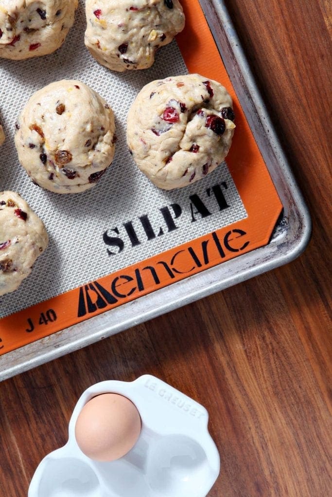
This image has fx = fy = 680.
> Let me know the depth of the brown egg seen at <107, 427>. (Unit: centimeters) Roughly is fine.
about 44 centimetres
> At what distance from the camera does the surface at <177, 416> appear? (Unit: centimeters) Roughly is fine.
about 45 centimetres
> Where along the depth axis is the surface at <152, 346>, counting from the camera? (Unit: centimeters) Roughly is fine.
about 48 centimetres
